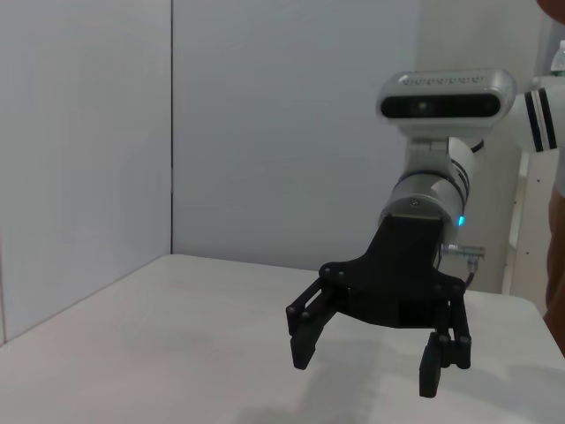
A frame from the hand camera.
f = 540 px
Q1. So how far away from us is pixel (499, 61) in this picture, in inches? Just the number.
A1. 62.0

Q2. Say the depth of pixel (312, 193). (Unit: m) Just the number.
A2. 0.887

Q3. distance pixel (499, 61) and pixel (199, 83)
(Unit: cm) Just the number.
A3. 106.4

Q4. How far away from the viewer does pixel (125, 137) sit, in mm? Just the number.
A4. 741

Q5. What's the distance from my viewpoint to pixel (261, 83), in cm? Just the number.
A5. 86.8

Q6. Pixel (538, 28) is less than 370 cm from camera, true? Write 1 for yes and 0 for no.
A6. 1

